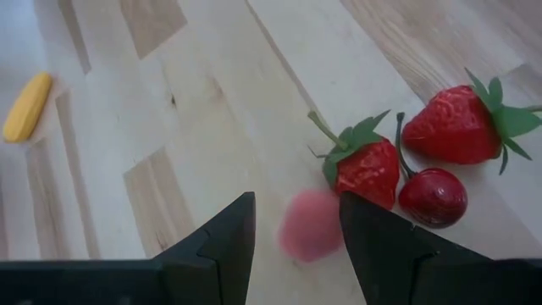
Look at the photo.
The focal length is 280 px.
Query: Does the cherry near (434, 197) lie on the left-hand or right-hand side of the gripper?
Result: Right for the cherry near (434, 197).
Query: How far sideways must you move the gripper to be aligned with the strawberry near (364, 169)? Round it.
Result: My estimate is 1 in to the right.
